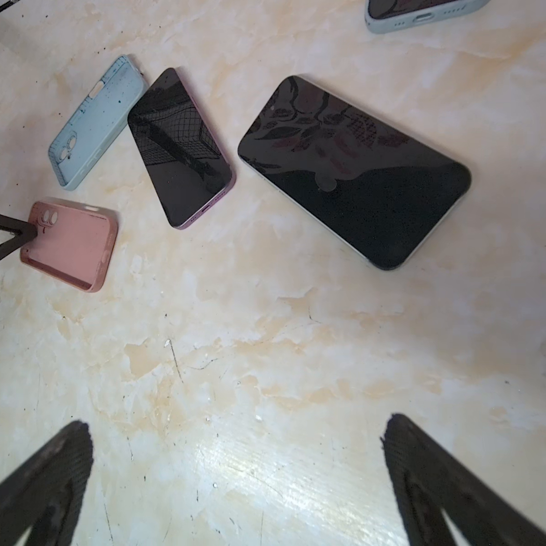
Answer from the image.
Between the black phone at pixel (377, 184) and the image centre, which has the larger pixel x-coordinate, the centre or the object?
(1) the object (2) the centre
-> (1)
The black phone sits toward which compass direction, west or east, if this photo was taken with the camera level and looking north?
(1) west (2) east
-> (2)
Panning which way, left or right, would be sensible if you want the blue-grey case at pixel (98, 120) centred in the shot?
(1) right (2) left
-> (2)
